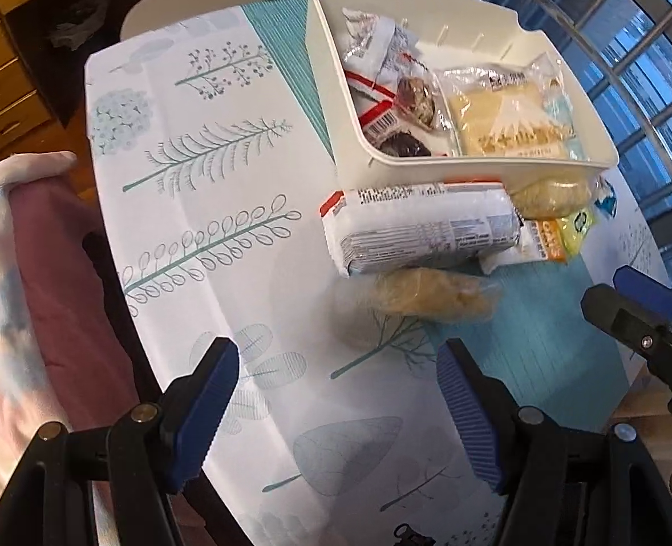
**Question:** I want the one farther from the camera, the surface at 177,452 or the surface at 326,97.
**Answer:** The surface at 326,97.

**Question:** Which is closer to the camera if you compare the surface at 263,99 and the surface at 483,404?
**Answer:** The surface at 483,404.

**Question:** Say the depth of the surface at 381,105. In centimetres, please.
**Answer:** Approximately 31.5 centimetres.

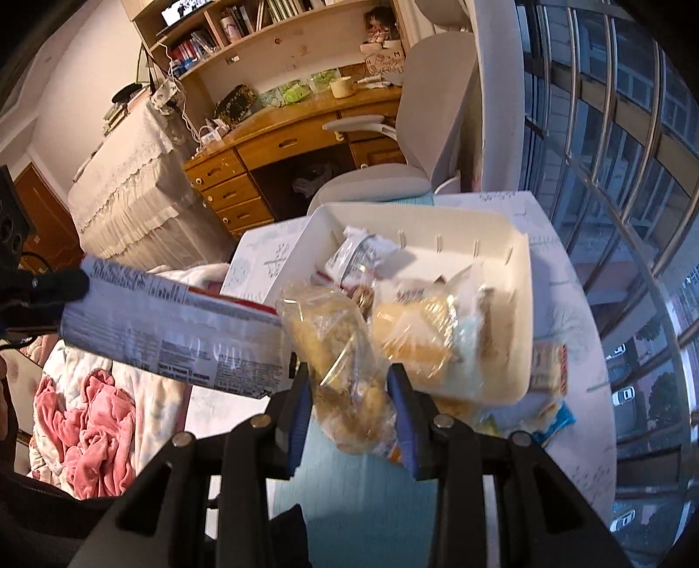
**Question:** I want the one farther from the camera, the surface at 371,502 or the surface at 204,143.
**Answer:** The surface at 204,143.

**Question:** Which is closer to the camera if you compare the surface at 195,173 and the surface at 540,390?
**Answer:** The surface at 540,390.

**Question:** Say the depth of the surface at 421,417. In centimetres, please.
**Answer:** Approximately 8.0 centimetres.

